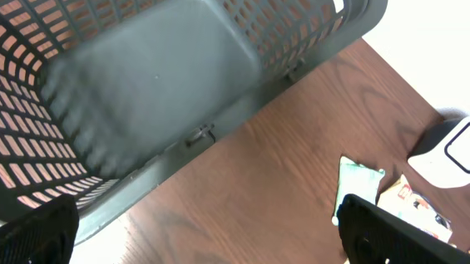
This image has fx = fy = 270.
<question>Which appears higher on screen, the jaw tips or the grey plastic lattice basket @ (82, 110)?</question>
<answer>The grey plastic lattice basket @ (82, 110) is higher in the picture.</answer>
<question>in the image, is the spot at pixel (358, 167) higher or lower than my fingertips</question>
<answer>The spot at pixel (358, 167) is higher in the image.</answer>
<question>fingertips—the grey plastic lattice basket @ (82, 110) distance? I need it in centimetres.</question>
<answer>About 40.2cm straight-line.</answer>
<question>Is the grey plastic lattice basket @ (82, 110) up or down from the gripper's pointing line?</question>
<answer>Shift down.</answer>
